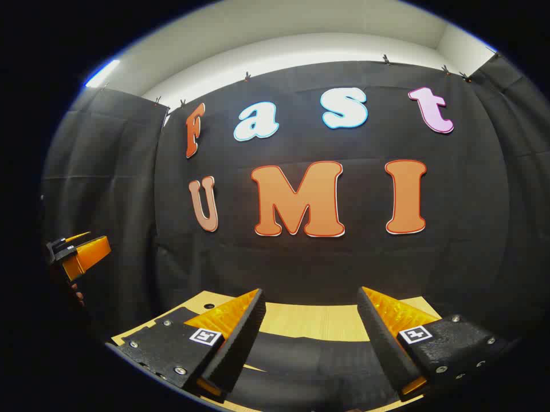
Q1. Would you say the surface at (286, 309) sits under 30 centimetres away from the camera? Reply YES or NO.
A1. NO

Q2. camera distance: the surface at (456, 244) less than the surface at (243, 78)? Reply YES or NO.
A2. YES

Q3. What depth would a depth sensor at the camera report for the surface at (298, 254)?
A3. approx. 70.1 centimetres

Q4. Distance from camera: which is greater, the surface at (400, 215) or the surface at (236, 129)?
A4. the surface at (236, 129)

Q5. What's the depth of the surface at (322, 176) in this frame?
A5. approx. 64.0 centimetres

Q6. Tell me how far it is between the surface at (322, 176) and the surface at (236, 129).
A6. approx. 46.1 centimetres

